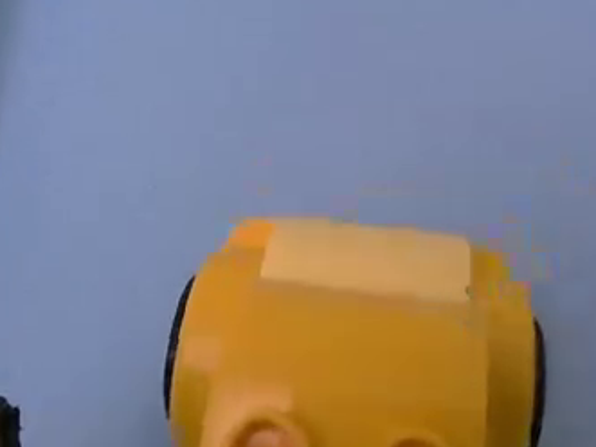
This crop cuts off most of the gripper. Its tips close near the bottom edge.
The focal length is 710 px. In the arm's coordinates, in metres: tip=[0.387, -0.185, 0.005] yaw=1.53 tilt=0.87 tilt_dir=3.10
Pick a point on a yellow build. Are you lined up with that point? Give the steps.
Yellow build: at (355, 364)
Going straight down, the gripper lands at: (365, 433)
Offset right in the image ≈ 0.000 m
Offset up in the image ≈ 0.007 m
Image right, in the arm's axes = (cos(yaw), sin(yaw)) = (cos(1.53), sin(1.53)) = (0.041, 0.999)
Image up, in the arm's axes = (-sin(yaw), cos(yaw)) = (-0.999, 0.041)
Move = offset right × image right + offset up × image up = 0.000 × (0.041, 0.999) + 0.007 × (-0.999, 0.041) = (-0.007, 0.000) m
New position = tip + move = (0.387, -0.185) + (-0.007, 0.000) = (0.380, -0.185) m
Length of the move = √((-0.007)² + 0.000²) = 0.007 m
Lined up (within 0.02 m)? 0.007 < 0.02, so yes
